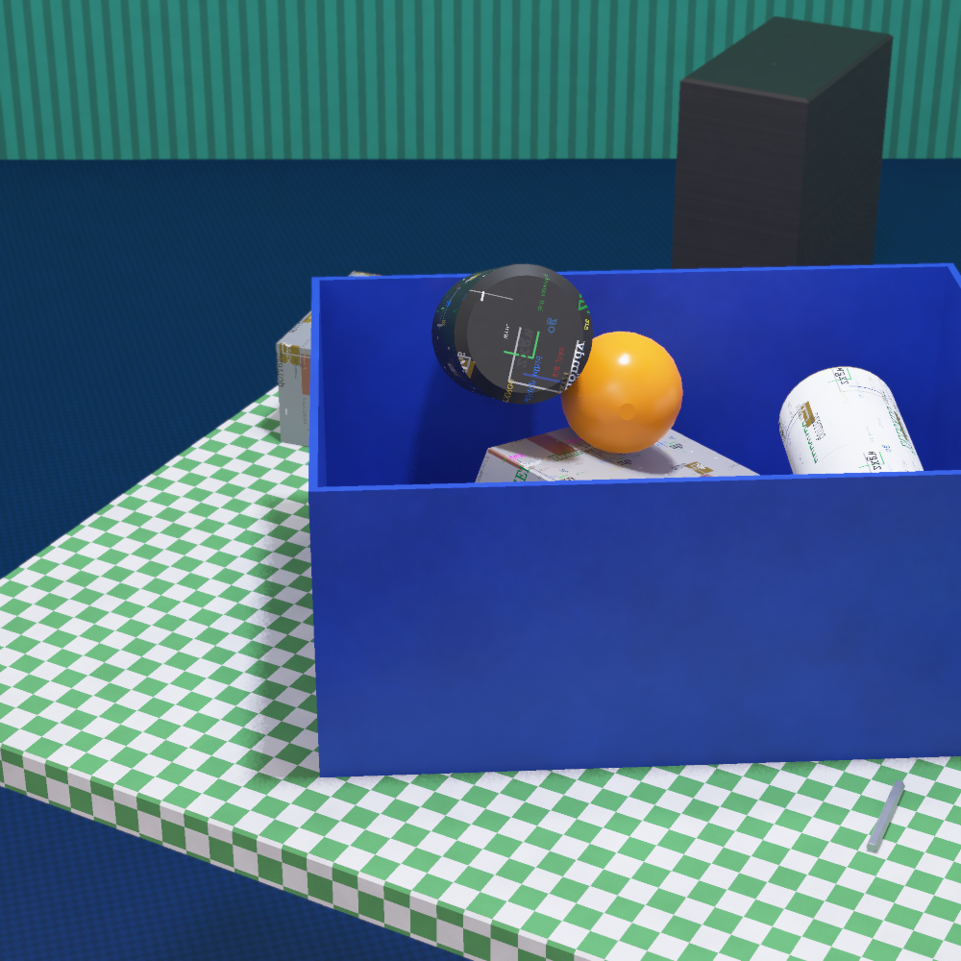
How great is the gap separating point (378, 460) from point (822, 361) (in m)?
0.276

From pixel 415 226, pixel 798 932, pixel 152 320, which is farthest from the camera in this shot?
pixel 415 226

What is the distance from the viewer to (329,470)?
54.24 inches

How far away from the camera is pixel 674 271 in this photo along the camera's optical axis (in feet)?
4.361

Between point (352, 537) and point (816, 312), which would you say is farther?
point (816, 312)

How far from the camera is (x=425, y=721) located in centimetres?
116.1

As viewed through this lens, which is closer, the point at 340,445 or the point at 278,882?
the point at 278,882

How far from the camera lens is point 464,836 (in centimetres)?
113.1

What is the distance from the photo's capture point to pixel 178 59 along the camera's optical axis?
4.070 m

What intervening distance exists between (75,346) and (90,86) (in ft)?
2.704

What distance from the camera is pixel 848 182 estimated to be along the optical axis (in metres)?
2.858

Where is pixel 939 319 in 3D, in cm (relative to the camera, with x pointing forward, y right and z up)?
(135.3, 27.5, 9.7)

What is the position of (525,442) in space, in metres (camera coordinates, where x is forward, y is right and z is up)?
(1.213, 0.024, 0.020)

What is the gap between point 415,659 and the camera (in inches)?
45.00

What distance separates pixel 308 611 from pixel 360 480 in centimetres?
10.4

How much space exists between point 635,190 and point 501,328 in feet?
9.529

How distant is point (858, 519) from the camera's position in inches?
44.04

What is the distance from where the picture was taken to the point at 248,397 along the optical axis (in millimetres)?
3300

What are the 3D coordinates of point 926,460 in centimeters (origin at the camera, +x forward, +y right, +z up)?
(139.8, 27.6, 1.2)

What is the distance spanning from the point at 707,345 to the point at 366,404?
0.208 metres

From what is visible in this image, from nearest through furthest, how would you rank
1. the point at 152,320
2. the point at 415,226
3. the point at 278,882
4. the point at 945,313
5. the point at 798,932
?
the point at 798,932, the point at 278,882, the point at 945,313, the point at 152,320, the point at 415,226

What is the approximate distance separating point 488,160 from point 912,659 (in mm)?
3079

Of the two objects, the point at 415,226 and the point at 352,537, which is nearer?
the point at 352,537
